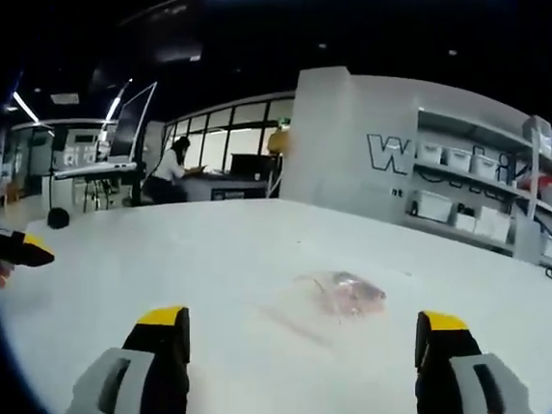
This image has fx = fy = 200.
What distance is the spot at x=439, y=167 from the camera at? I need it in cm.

It's about 152.1 cm away.

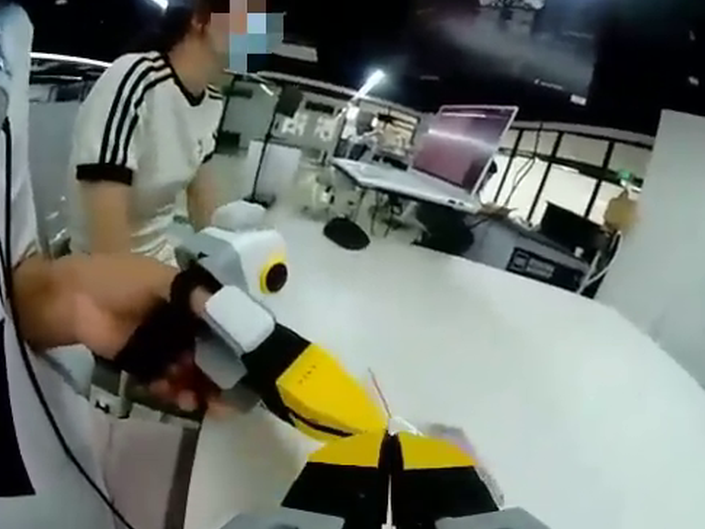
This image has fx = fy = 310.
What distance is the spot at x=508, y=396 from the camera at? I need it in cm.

It's about 26.3 cm away.

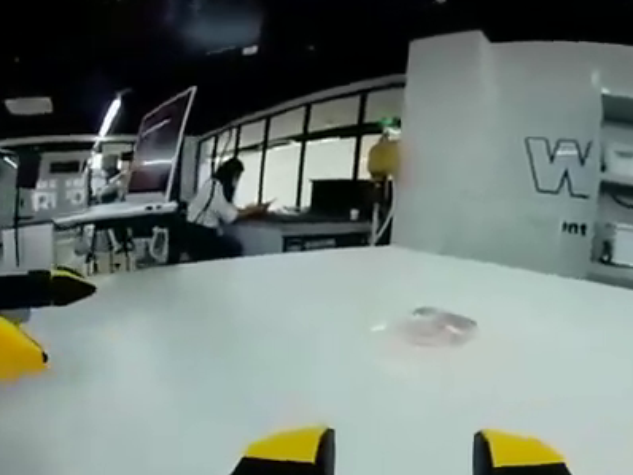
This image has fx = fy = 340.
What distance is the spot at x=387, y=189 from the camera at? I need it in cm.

It's about 281.5 cm away.

